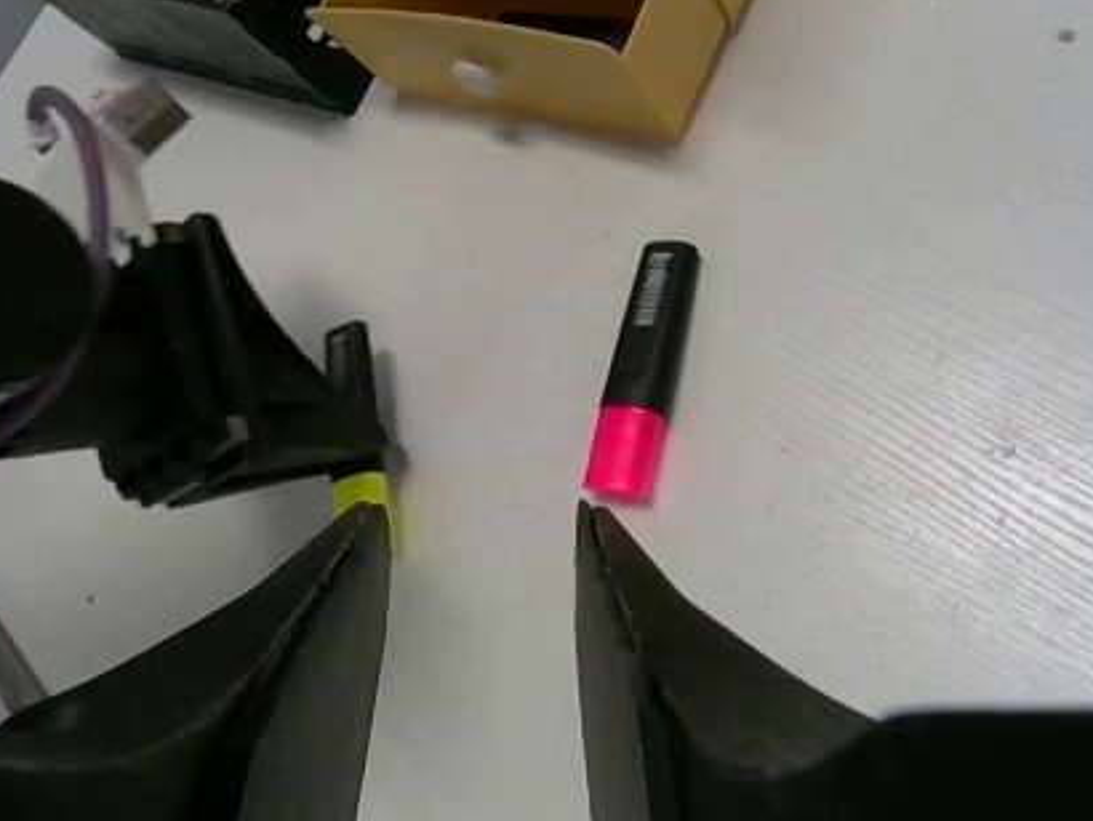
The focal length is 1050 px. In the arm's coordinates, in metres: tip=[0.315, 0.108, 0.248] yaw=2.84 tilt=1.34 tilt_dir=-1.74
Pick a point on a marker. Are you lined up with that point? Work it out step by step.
Marker: at (641, 390)
Spot straight below the gripper: (864, 723)
Gap right in the image ≈ -0.065 m
Gap up in the image ≈ 0.124 m
Image right, in the arm's axes = (cos(yaw), sin(yaw)) = (cos(2.84), sin(2.84)) = (-0.955, 0.297)
Image up, in the arm's axes = (-sin(yaw), cos(yaw)) = (-0.297, -0.955)
Move = gap right × image right + gap up × image up = -0.065 × (-0.955, 0.297) + 0.124 × (-0.297, -0.955) = (0.025, -0.138) m
New position = tip + move = (0.315, 0.108) + (0.025, -0.138) = (0.340, -0.030) m
Length of the move = √(0.025² + (-0.138)²) = 0.140 m
Lined up (within 0.02 m)? 0.140 ≥ 0.02, so no
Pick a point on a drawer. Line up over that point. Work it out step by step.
Drawer: at (457, 43)
Spot straight below the gripper: (864, 723)
Gap right in the image ≈ -0.124 m
Gap up in the image ≈ 0.284 m
Image right, in the arm's axes = (cos(yaw), sin(yaw)) = (cos(2.84), sin(2.84)) = (-0.955, 0.297)
Image up, in the arm's axes = (-sin(yaw), cos(yaw)) = (-0.297, -0.955)
Move = gap right × image right + gap up × image up = -0.124 × (-0.955, 0.297) + 0.284 × (-0.297, -0.955) = (0.034, -0.308) m
New position = tip + move = (0.315, 0.108) + (0.034, -0.308) = (0.349, -0.200) m
Length of the move = √(0.034² + (-0.308)²) = 0.310 m
Lined up before the move (within 0.02 m)? 0.310 ≥ 0.02, so no
